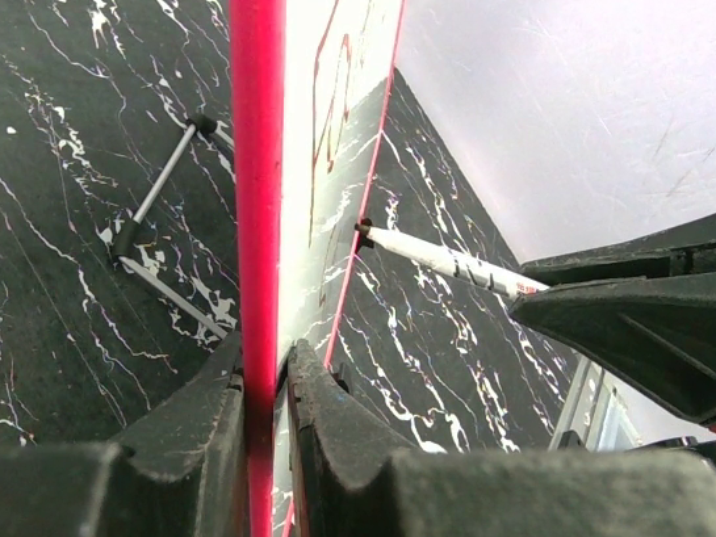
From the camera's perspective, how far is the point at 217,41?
0.460 m

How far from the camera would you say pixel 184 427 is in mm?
82

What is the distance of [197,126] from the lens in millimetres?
384

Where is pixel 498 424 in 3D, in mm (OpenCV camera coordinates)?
(125, 141, 531)

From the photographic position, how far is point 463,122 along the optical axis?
0.760m

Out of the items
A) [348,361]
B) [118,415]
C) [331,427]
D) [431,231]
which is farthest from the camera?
[431,231]

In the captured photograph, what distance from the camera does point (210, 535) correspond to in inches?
2.64

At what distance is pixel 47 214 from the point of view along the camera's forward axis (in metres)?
0.271

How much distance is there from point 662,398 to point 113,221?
0.889 ft

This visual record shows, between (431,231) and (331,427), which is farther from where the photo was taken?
(431,231)

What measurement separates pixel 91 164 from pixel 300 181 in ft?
0.818

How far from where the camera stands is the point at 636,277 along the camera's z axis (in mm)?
218

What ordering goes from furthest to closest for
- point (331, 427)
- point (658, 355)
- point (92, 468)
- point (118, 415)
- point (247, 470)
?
point (118, 415), point (658, 355), point (247, 470), point (331, 427), point (92, 468)

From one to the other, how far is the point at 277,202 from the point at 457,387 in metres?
0.444

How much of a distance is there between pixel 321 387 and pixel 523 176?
0.690 m

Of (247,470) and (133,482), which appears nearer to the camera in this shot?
(133,482)

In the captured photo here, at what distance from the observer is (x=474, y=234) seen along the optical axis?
69.4 centimetres

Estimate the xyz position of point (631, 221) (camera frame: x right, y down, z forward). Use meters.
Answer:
(0.315, -0.055, 0.712)

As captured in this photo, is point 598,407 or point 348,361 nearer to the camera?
point 348,361

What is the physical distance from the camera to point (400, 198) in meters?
0.584

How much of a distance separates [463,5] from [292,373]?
28.10 inches

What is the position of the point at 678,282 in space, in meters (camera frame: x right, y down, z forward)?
(0.108, 0.005, 0.210)

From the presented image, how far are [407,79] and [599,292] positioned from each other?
61.1 centimetres
